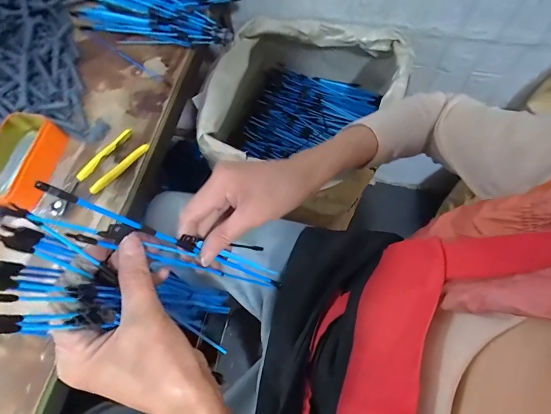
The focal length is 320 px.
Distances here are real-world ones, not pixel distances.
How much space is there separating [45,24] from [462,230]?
745mm

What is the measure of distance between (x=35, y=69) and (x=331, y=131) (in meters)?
0.559

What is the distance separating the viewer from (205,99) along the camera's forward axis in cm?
57.8

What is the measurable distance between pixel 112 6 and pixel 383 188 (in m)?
0.990

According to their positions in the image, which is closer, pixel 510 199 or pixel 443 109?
pixel 510 199

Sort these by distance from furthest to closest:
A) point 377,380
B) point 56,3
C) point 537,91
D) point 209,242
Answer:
point 537,91, point 56,3, point 209,242, point 377,380

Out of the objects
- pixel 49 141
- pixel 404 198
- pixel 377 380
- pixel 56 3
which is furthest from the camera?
pixel 404 198

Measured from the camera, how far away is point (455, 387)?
214 mm

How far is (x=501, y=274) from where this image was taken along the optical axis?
20.6 cm

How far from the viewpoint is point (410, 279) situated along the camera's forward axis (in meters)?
0.255

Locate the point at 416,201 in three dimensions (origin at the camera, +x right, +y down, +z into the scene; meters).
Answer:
(0.548, -0.021, 1.227)

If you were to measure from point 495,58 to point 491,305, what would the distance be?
0.666 meters

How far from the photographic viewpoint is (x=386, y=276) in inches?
11.09

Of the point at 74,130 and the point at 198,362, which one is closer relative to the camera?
the point at 198,362

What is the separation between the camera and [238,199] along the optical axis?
277mm

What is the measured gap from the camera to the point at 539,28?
60.8cm

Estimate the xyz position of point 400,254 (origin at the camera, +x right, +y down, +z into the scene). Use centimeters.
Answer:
(10.8, 4.1, 27.4)

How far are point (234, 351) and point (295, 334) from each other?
71.0cm

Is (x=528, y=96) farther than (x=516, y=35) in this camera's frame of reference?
Yes

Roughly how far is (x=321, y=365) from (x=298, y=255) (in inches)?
6.18

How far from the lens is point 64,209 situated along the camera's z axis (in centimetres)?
46.0

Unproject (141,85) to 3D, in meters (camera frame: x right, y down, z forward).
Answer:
(-0.231, -0.210, 0.547)

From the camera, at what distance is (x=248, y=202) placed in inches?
11.04
